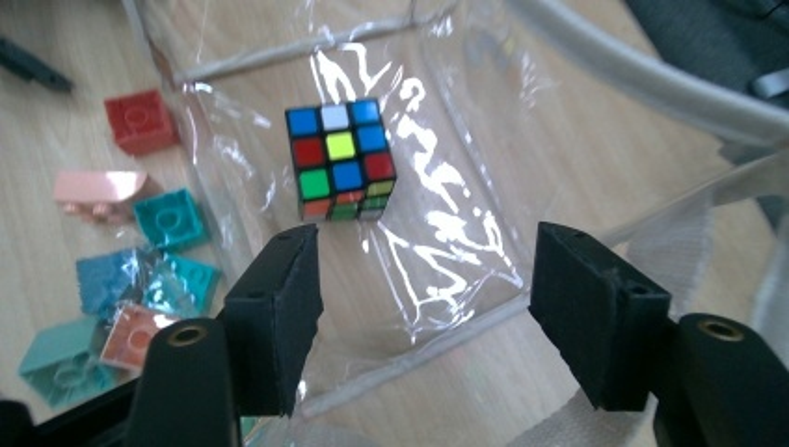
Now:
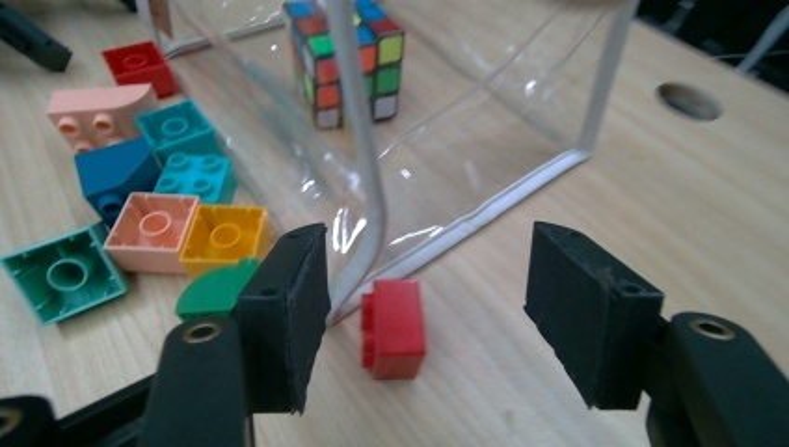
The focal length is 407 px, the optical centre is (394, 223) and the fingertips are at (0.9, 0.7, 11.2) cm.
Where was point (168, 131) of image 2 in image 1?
[161, 226]
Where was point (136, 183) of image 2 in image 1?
[128, 295]
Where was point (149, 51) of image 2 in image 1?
[150, 103]
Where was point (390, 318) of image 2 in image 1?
out of view
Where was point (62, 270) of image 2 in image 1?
[66, 374]
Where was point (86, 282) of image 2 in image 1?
[85, 378]
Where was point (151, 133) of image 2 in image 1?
[146, 225]
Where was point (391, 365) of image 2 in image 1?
out of view
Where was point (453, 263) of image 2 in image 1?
[382, 395]
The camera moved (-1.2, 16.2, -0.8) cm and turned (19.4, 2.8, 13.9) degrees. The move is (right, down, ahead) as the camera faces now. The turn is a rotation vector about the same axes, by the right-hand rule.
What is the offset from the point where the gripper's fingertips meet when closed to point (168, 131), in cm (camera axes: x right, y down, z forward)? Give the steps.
Same point in image 1: (161, 226)
Lens distortion: small
With the camera's turn undone = (161, 226) rotated by (-19.4, -2.8, -13.9) degrees = (138, 439)
Shift in y = 439 − 131 = 308 px
Pixels from centre = 439 − 223 = 216 px
Depth = (focal length × move down − pixels from centre × move ahead) / shift = (407 × 16.2 − 216 × (-0.8)) / 308 = (6593.4 − (-172.8)) / 308 = 6766.2 / 308 = 22.0 cm
Right of the camera = (x − centre x) × depth / focal length = (168 − 394) × 22.0 / 407 = -12.2 cm
Down from the camera = (y − centre y) × depth / focal length = (131 − 223) × 22.0 / 407 = -5.0 cm
Offset = (right, down, depth) − fingertips = (-12.2, -5.0, 22.0) − (0.9, 0.7, 11.2) = (-13.1, -5.7, 10.8) cm
Between the fingers? no
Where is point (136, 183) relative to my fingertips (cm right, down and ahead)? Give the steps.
Same point in image 1: (128, 295)
Lens distortion: small
With the camera's turn undone = (128, 295) rotated by (-19.4, -2.8, -13.9) degrees = (100, 540)
Shift in y = 540 − 183 = 357 px
Pixels from centre = 540 − 223 = 317 px
Depth = (focal length × move down − pixels from centre × move ahead) / shift = (407 × 16.2 − 317 × (-0.8)) / 357 = (6593.4 − (-253.6)) / 357 = 6847 / 357 = 19.2 cm
Right of the camera = (x − centre x) × depth / focal length = (136 − 394) × 19.2 / 407 = -12.2 cm
Down from the camera = (y − centre y) × depth / focal length = (183 − 223) × 19.2 / 407 = -1.9 cm
Offset = (right, down, depth) − fingertips = (-12.2, -1.9, 19.2) − (0.9, 0.7, 11.2) = (-13.1, -2.6, 8.0) cm
Between the fingers? no
